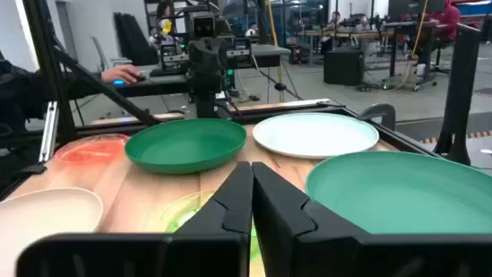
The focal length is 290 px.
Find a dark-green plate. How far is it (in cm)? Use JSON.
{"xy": [185, 146], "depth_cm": 62.8}
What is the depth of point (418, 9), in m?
3.758
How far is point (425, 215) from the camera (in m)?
0.368
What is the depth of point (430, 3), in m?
3.737
